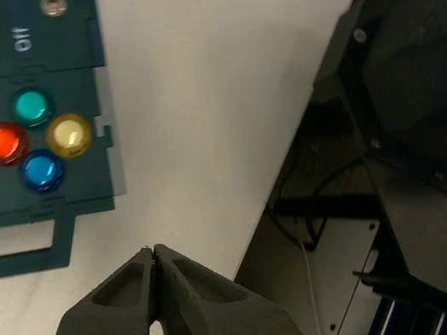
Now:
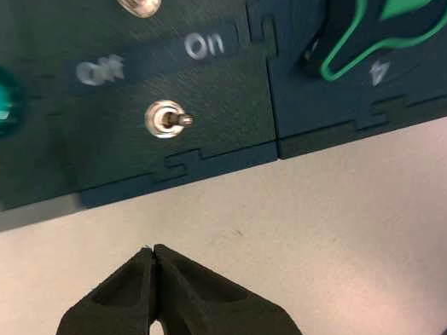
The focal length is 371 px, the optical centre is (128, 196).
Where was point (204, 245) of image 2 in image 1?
out of view
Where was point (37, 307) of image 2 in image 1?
out of view
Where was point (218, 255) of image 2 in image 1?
out of view
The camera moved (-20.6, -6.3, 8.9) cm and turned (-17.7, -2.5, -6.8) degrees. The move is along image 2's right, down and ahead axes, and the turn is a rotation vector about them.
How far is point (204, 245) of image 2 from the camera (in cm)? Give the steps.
In image 1: out of view, so can't triangulate
Depth ≈ 28.5 cm
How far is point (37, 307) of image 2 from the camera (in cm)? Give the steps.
In image 1: out of view, so can't triangulate
Depth ≈ 29.1 cm
